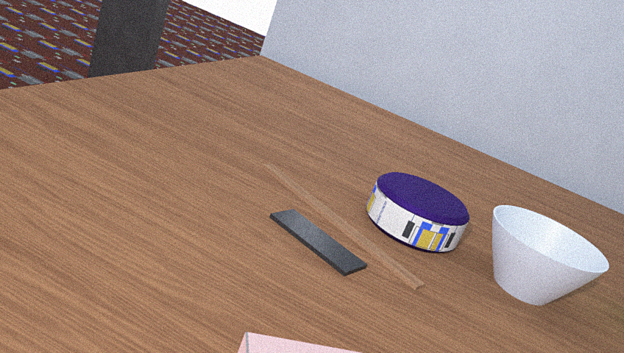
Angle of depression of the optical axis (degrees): 22°
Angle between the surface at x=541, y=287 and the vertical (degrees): 27°
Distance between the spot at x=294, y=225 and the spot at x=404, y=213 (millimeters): 92 mm
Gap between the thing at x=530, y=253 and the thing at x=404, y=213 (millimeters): 20 mm
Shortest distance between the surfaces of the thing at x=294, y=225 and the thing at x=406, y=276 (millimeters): 20 mm
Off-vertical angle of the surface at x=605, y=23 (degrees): 0°
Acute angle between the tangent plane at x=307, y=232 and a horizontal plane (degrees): 0°
